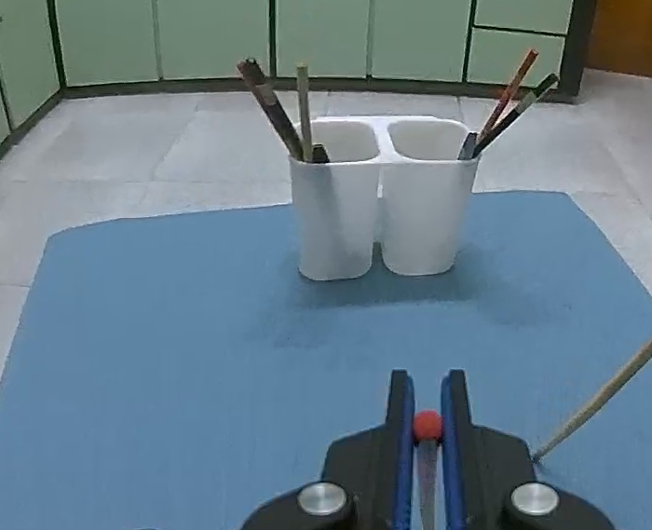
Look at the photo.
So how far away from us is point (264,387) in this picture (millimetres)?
414
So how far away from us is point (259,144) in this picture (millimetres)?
1832
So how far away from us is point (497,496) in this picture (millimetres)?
82
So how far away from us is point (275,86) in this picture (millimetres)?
2174
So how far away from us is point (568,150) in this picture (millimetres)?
1797
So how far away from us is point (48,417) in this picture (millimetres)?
390
